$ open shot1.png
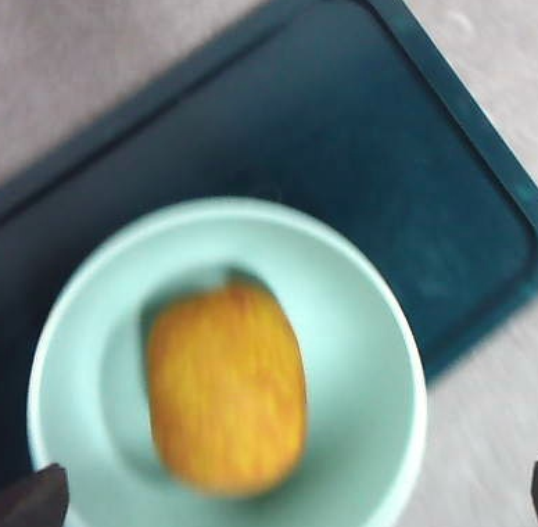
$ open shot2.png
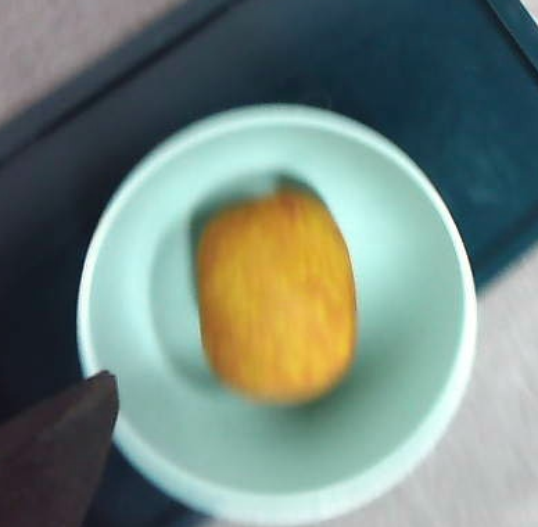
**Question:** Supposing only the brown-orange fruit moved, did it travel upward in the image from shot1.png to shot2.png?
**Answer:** yes

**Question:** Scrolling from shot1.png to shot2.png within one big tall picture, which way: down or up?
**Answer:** down

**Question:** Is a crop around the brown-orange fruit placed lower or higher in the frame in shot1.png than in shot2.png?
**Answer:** lower

